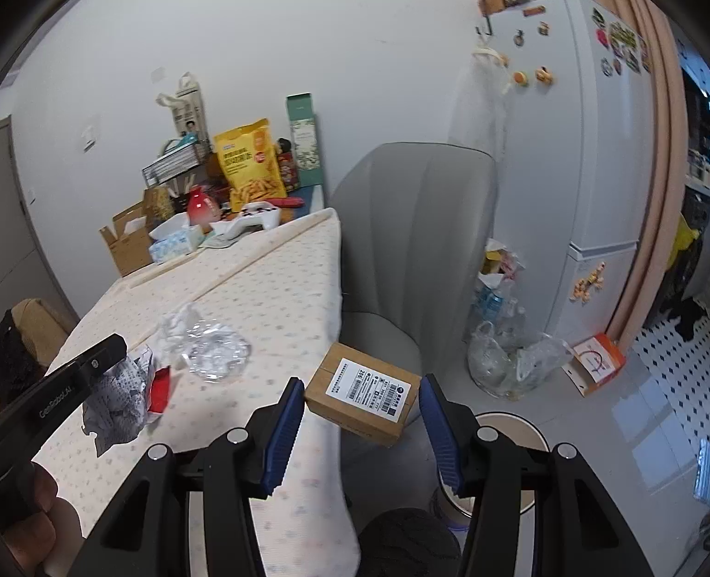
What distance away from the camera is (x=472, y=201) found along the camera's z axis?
17.10 inches

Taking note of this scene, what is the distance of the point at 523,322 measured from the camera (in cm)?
103.9

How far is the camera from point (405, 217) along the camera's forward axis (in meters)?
0.65

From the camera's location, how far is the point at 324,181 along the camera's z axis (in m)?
1.06

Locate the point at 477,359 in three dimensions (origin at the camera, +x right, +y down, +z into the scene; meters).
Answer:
(0.455, 0.258, 0.959)

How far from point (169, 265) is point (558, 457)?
746mm

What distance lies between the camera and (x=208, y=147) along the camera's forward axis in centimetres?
90.5

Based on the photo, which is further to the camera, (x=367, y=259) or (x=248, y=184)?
(x=248, y=184)

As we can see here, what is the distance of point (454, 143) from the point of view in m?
0.99

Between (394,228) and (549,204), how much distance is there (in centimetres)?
59.7

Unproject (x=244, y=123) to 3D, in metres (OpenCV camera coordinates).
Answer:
(-0.423, -0.640, 0.897)

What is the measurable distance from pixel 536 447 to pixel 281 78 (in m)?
1.36

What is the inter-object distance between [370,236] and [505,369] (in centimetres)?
68.1

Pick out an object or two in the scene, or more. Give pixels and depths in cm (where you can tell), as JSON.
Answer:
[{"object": "white fridge", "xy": [582, 153]}, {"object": "orange box", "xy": [596, 361], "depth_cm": 83.5}, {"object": "small cardboard box", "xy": [365, 393], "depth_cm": 11.6}, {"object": "round bin", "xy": [518, 432], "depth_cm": 49.2}, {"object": "grey chair", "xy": [416, 250], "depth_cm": 62.9}]

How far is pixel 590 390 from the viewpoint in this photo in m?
0.81

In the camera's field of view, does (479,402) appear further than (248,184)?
Yes

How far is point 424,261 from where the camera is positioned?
597 mm

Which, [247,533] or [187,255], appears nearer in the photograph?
[247,533]
